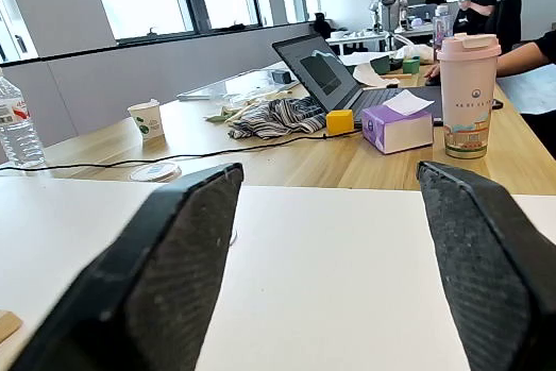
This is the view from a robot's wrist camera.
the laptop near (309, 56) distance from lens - 91.6 centimeters.
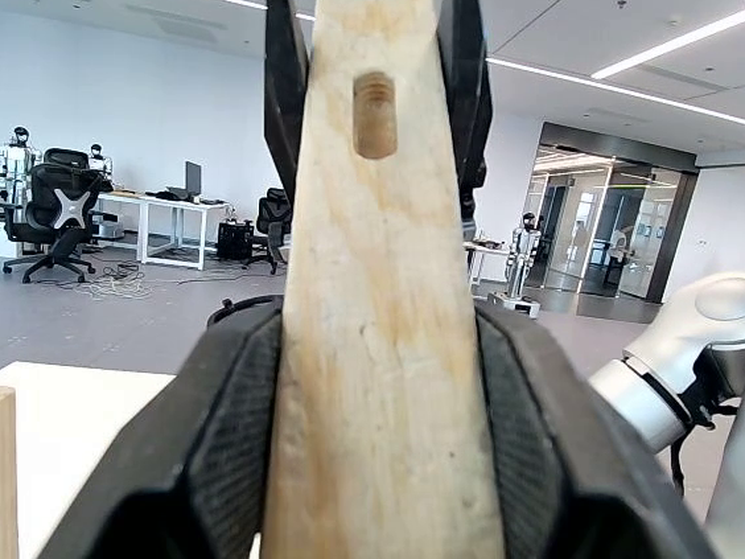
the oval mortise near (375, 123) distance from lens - 10.4 centimeters.
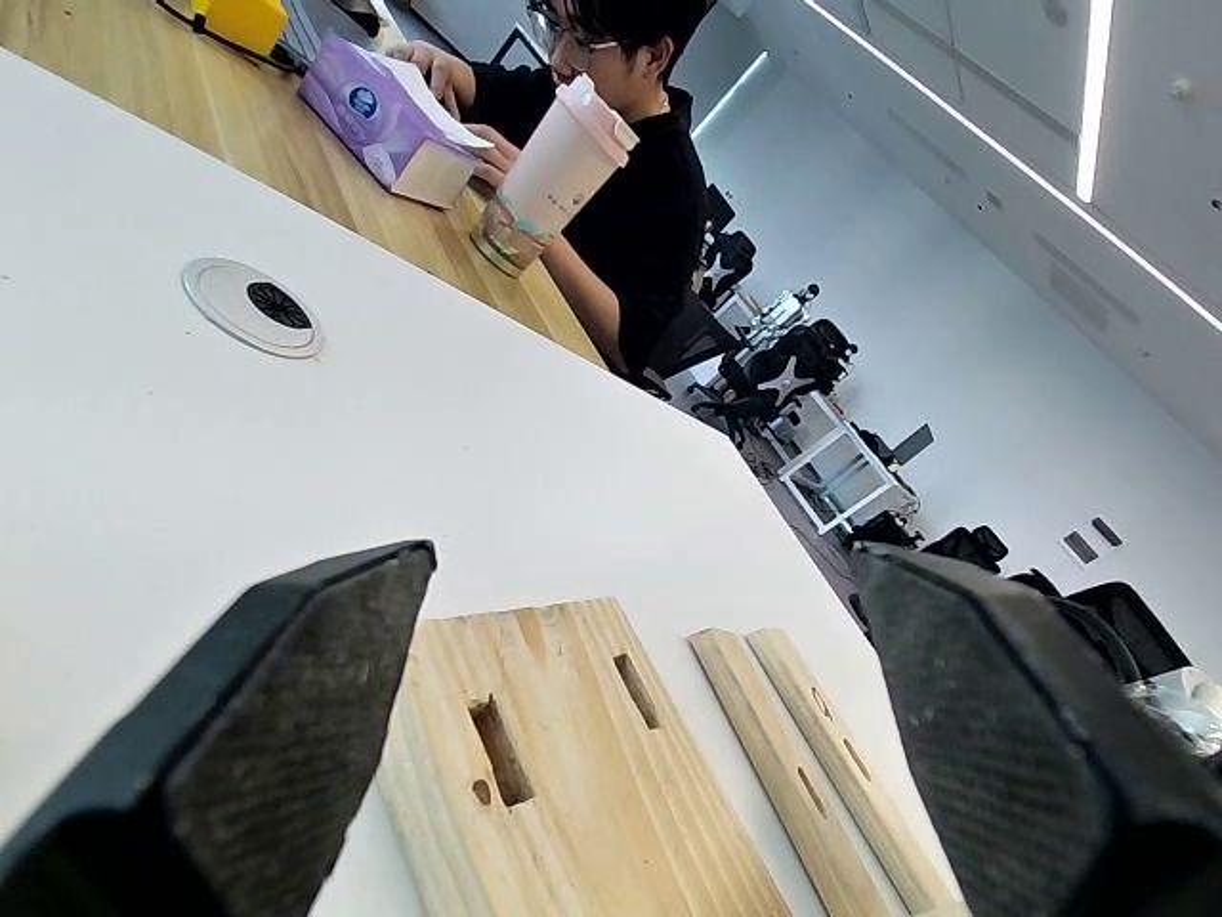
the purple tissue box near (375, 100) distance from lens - 51.9 centimeters.
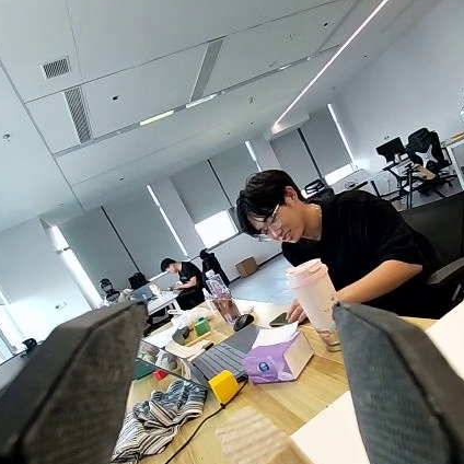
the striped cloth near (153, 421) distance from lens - 71.9 centimeters.
